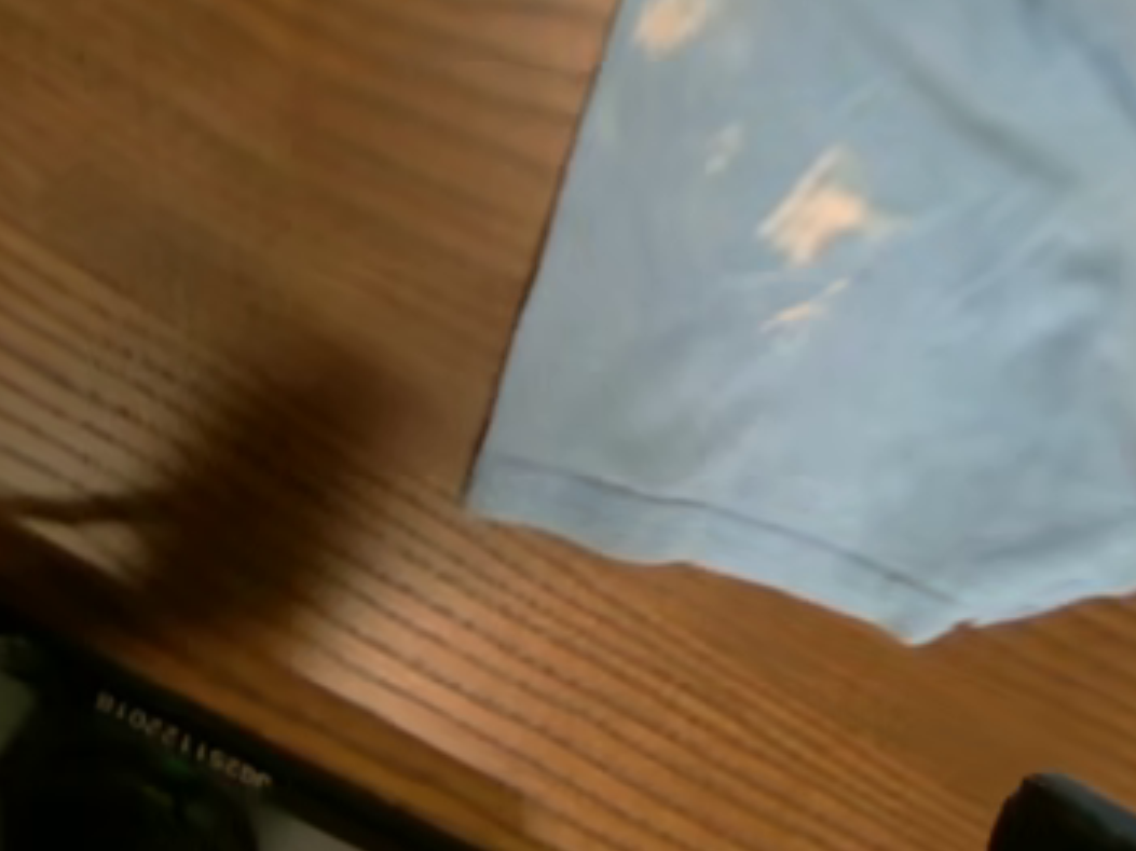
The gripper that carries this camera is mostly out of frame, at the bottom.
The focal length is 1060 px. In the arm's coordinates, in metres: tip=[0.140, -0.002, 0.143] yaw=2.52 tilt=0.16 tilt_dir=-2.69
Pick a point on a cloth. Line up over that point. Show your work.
Cloth: pixel (1034, 289)
Going straight down, the gripper lands at: (448, 373)
Error right in the image ≈ 0.136 m
Error up in the image ≈ 0.020 m
Image right, in the arm's axes = (cos(yaw), sin(yaw)) = (cos(2.52), sin(2.52)) = (-0.813, 0.582)
Image up, in the arm's axes = (-sin(yaw), cos(yaw)) = (-0.582, -0.813)
Move = error right × image right + error up × image up = 0.136 × (-0.813, 0.582) + 0.020 × (-0.582, -0.813) = (-0.122, 0.063) m
Target = tip + move = (0.140, -0.002) + (-0.122, 0.063) = (0.018, 0.061) m
Distance to move = √((-0.122)² + 0.063²) = 0.137 m
Already lined up (within 0.02 m)? 0.137 ≥ 0.02, so no
